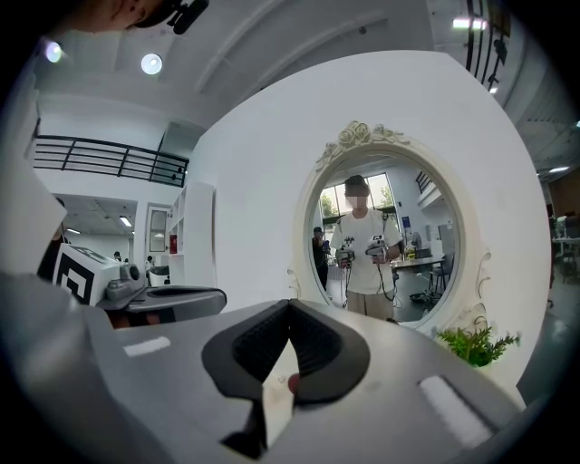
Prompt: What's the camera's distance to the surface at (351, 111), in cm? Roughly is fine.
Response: 38 centimetres

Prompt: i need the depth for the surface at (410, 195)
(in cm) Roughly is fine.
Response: 30 centimetres

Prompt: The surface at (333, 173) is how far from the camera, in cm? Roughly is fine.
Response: 43 centimetres

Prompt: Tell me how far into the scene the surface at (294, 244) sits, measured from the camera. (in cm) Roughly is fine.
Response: 47 centimetres

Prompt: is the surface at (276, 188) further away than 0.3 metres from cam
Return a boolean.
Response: true

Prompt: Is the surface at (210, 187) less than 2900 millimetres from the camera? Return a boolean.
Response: true

